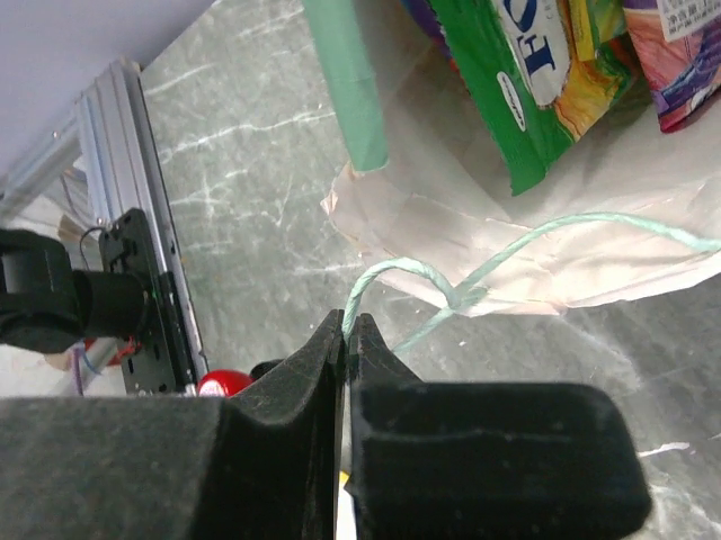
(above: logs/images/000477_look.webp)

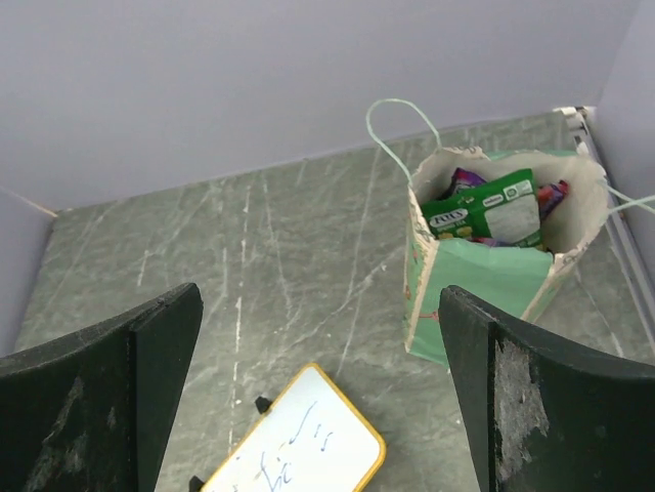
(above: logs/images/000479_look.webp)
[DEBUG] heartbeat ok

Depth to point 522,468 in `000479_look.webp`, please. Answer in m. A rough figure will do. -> 0.09m
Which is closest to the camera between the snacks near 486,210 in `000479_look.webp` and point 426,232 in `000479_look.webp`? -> Point 426,232 in `000479_look.webp`
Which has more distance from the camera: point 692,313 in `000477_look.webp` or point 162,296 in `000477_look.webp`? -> Point 162,296 in `000477_look.webp`
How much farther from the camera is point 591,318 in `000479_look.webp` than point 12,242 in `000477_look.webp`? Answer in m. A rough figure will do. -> 0.23m
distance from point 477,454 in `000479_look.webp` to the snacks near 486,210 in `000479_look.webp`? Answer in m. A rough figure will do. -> 0.40m
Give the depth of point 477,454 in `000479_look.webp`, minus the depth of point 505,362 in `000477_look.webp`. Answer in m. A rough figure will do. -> -0.17m
